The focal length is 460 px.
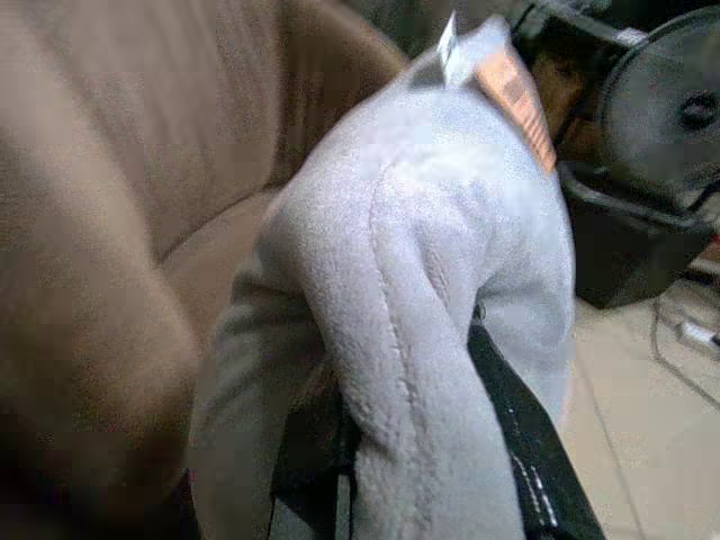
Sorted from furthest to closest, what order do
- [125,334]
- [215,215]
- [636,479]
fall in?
[636,479] → [215,215] → [125,334]

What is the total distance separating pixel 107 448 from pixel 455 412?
347mm

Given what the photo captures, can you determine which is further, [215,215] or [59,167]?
[215,215]

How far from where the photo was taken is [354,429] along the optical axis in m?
0.060

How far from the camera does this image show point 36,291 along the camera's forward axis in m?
0.284

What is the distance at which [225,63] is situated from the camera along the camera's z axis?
2.225ft

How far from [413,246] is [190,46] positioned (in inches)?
26.57

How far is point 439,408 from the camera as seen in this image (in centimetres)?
5.7

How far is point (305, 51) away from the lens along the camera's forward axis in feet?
2.590

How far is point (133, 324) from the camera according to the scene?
1.048 feet

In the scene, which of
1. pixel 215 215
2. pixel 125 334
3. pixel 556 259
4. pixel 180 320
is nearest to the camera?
pixel 556 259

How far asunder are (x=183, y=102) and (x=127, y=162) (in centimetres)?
13.4

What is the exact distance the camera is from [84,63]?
0.480 metres

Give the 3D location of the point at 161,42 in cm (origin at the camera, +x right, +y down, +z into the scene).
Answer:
(-25.7, -28.7, 58.3)

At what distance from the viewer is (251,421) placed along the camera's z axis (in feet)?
0.347

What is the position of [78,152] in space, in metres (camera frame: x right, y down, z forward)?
(-0.243, -0.098, 0.390)

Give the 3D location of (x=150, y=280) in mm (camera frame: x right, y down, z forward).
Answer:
(-168, 10, 362)

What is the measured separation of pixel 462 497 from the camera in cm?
5.4

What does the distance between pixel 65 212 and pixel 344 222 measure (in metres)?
0.323

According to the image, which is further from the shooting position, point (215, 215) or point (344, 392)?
point (215, 215)

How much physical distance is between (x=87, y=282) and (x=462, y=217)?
30.2 cm

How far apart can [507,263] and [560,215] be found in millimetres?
61

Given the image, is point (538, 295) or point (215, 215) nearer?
point (538, 295)
